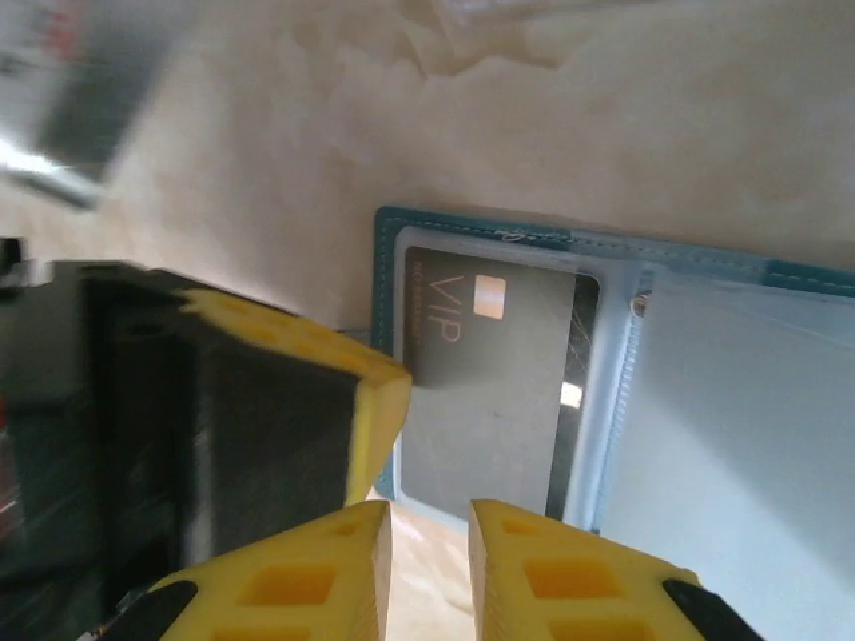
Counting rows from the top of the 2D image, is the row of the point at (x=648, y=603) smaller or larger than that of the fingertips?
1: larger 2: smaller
1: larger
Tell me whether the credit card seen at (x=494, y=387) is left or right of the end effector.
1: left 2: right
2: right
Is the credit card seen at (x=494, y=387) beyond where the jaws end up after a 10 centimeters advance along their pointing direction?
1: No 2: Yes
1: No
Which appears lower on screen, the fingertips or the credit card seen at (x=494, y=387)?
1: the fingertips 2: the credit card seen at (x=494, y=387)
1: the fingertips
